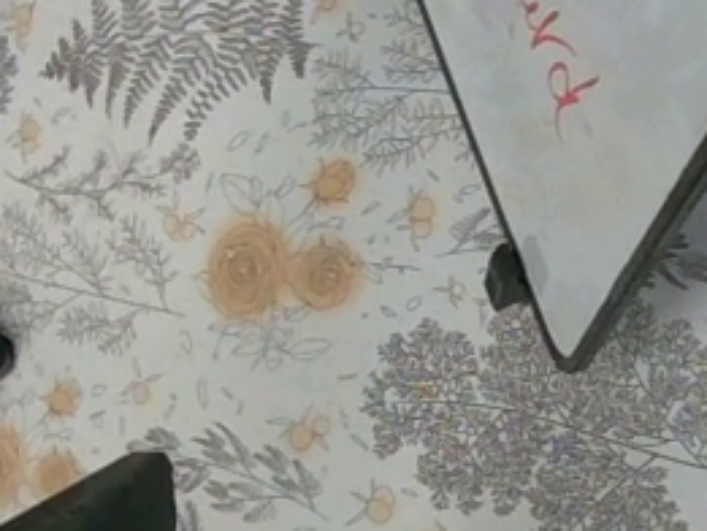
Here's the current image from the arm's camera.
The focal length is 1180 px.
Of the two, the spot at (190, 93) and the spot at (551, 321), which one is farther back? spot at (190, 93)
Is the spot at (616, 28) more distant from the camera than 60 centimetres? Yes or no? no
Estimate how far from the lens the spot at (678, 331) is. In centimetres, please. Digits only. 40.4
the spot at (74, 426) or the spot at (432, 161) nearer to camera spot at (432, 161)
Estimate the real-world distance between the spot at (293, 429) and the spot at (616, 28). In centimetres, please. Digits only. 25.9
Measure the straight-line distance from the spot at (551, 321) to the spot at (190, 93). In centimetres, please. Digits only. 22.3
Quick one: depth of the spot at (293, 429)? In centimetres, please. Digits only. 48.6
Tell me the distance between the spot at (74, 426) and the spot at (432, 161). In centimetres, please. Digits only. 21.3
